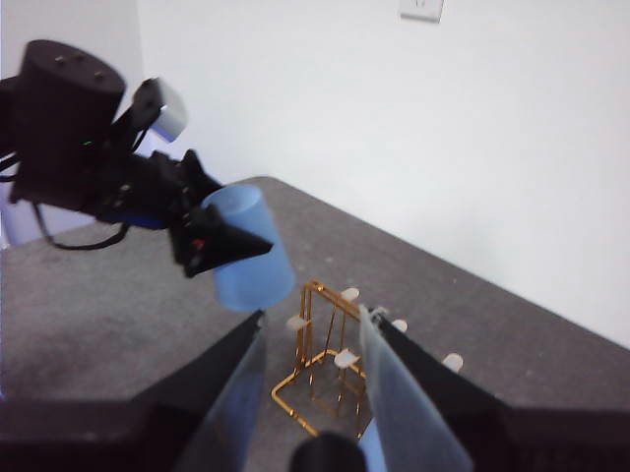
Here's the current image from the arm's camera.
Query: For point <471, 131> and the rack at <325, 364>, which is farther from the camera?
Result: Point <471, 131> is further.
Query: What's the distance to point <549, 47> from the camera position? [cm]
Result: It's roughly 68.1 cm from the lens.
Query: Figure out the depth difference between point <336, 220> and the closer point <598, 148>
[cm]
Result: Just about 36.0 cm.
Query: Give me the range from the camera to point <217, 250>. [cm]
Result: I'd say 38.5 cm.
